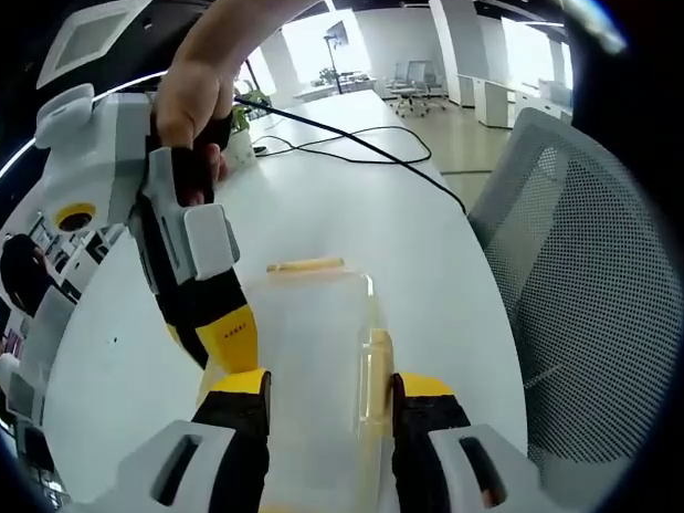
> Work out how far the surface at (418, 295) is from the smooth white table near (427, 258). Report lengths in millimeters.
51 millimetres
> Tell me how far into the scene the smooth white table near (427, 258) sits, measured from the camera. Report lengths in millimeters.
246 millimetres
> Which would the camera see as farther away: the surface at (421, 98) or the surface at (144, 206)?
The surface at (421, 98)
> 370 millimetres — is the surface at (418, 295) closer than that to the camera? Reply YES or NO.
YES
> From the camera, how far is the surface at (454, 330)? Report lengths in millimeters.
183 millimetres
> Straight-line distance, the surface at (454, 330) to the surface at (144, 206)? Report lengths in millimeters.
253 millimetres
